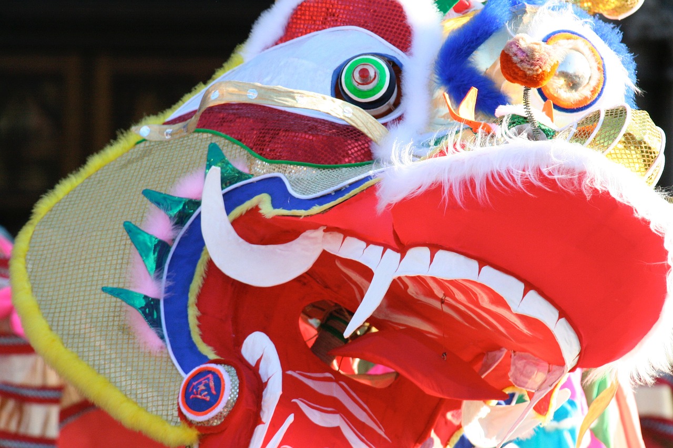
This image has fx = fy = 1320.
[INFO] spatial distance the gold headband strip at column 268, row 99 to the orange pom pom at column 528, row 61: 1.2 feet
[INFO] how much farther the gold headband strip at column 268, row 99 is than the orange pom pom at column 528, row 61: 0.7 feet
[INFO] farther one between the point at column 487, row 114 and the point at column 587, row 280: the point at column 487, row 114
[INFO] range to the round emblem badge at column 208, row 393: 4.6 feet
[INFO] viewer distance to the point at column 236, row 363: 4.7 feet
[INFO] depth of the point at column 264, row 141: 5.0 feet
